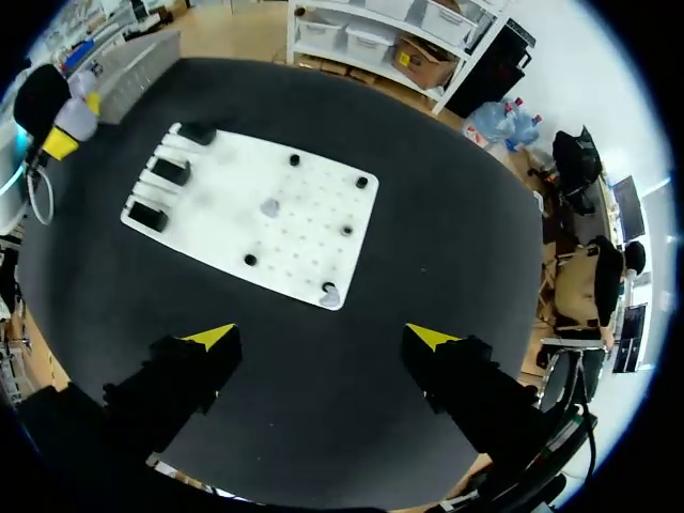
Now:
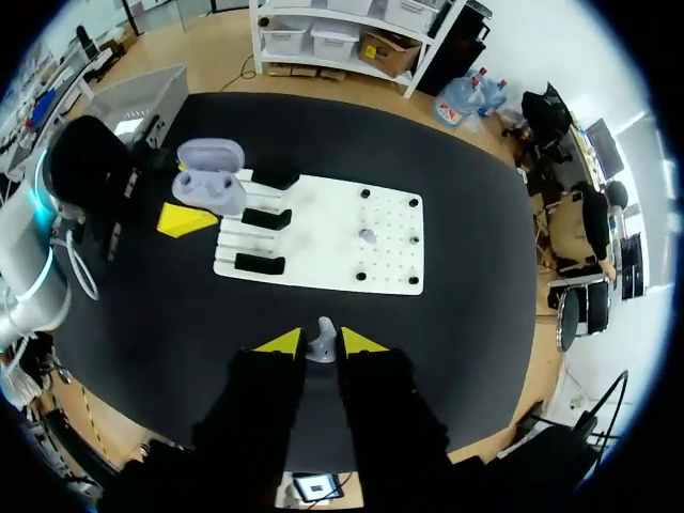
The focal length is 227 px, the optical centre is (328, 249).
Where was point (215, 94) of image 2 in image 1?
[204, 59]
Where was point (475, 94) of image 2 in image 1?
[505, 121]
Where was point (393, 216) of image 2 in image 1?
[327, 194]
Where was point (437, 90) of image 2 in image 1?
[467, 112]
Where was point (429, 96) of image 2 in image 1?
[458, 117]
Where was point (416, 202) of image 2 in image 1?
[365, 182]
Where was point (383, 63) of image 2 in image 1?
[415, 73]
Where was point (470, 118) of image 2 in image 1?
[497, 147]
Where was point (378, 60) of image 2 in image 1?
[411, 69]
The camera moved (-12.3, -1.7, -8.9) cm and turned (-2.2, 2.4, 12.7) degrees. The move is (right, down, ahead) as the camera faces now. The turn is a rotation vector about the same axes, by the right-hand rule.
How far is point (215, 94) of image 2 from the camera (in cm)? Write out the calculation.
In image 1: (204, 59)
Lens distortion: too large to triangulate
Depth ≈ 34.0 cm
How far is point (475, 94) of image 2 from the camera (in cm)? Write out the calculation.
In image 1: (505, 121)
Lens distortion: too large to triangulate
Depth ≈ 100.1 cm
